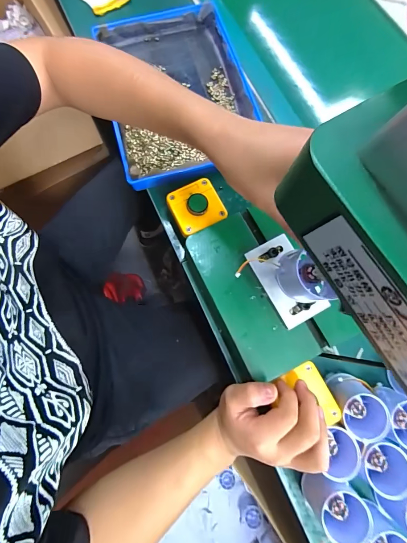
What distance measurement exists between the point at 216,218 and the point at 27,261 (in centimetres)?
28.7

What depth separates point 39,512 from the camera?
0.29 meters

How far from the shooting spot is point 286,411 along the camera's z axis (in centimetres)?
34.9

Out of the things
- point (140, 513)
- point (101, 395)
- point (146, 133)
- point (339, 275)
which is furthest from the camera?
point (101, 395)

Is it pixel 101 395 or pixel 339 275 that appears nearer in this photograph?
pixel 339 275

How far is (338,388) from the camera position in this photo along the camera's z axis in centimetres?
41.3

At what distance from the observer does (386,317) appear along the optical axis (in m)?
0.11

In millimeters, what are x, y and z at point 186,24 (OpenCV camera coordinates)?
(-31, -469, 457)

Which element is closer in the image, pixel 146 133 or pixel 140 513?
pixel 140 513

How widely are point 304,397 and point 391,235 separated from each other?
0.30m

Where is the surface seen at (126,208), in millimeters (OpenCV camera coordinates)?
(-185, -157, 643)

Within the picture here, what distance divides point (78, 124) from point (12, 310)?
0.40 m

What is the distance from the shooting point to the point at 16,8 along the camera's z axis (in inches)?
22.86

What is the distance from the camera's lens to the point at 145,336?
1.892 feet

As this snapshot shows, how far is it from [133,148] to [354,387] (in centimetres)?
44.8

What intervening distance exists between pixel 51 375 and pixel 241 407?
0.23m

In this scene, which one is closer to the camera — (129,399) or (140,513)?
(140,513)

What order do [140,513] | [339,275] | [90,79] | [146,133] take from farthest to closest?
[146,133], [140,513], [90,79], [339,275]

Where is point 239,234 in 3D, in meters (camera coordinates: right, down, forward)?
(0.044, -0.056, 0.384)

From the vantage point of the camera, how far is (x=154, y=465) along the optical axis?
1.329ft

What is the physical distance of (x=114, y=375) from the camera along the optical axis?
1.778 feet

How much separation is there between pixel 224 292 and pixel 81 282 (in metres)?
0.32

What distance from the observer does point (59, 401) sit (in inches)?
13.87
